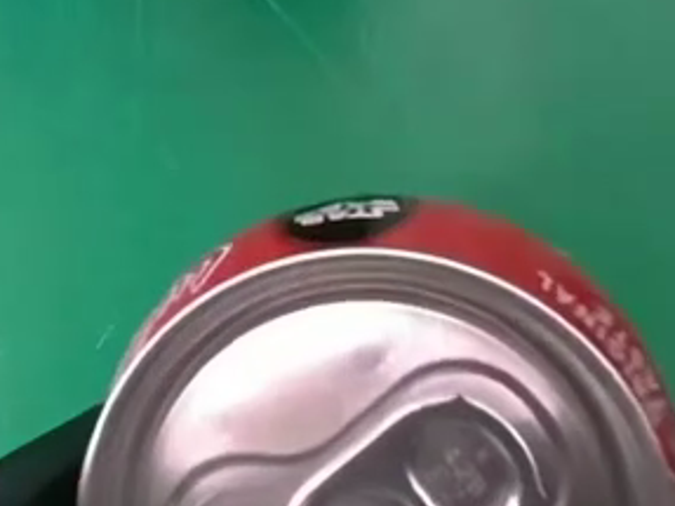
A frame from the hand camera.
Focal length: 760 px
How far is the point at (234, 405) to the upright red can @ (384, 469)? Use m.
0.016
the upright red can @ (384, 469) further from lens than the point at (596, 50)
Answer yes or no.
No.
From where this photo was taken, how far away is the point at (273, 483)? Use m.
0.072
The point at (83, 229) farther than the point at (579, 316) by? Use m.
0.120
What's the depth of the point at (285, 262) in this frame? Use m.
0.073
